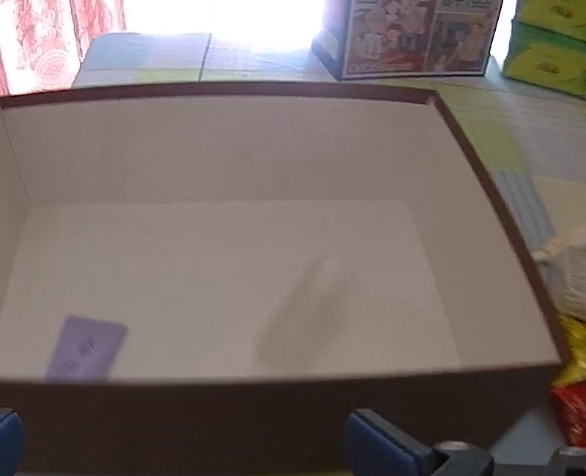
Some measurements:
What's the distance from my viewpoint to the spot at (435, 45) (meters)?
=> 0.645 m
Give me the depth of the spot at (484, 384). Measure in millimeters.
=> 250 mm
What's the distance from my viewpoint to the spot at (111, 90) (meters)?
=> 0.382 m
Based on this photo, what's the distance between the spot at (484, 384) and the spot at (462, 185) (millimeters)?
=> 168 mm
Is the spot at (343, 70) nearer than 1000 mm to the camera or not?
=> Yep
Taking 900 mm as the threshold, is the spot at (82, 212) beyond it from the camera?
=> Nope
